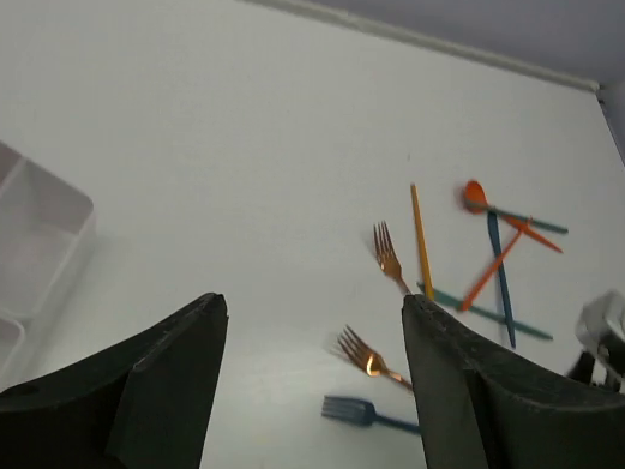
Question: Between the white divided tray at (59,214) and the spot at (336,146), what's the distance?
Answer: roughly 11.4 inches

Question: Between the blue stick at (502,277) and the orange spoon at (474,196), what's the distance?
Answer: roughly 4.2 inches

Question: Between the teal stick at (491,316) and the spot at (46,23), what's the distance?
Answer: roughly 21.3 inches

